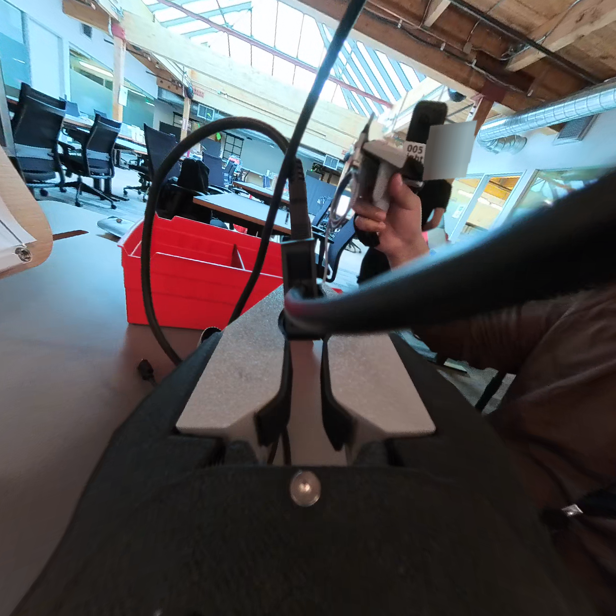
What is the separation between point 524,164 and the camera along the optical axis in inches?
166.72

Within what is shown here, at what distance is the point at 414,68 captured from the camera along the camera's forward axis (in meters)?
3.519

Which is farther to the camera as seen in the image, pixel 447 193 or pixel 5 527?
pixel 447 193

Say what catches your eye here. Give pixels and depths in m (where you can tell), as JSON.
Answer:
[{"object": "small black hub", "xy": [297, 263], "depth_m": 0.105}, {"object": "black cable", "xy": [147, 233]}, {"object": "loose small black connector", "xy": [145, 368], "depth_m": 0.264}, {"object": "red bin", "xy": [200, 276], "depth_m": 0.309}, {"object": "brown table", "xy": [66, 333], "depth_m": 0.277}]

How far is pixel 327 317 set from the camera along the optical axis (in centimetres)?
6.4

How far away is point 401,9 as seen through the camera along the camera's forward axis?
3.157m

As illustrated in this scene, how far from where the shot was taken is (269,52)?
16.376 ft

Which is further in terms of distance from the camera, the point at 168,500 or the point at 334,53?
the point at 334,53

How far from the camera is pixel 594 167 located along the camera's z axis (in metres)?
3.269

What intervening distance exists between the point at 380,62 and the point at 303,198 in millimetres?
6762

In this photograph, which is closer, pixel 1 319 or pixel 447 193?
pixel 1 319

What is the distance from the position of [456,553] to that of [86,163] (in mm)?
4052

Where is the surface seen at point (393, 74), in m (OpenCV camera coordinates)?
(1.632, -4.473, 4.953)

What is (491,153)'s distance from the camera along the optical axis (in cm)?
492.4

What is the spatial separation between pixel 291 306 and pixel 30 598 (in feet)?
0.235

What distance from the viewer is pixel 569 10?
262.9cm

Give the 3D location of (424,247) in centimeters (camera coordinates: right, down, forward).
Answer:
(18.0, -9.3, 40.1)

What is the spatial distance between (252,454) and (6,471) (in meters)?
0.218
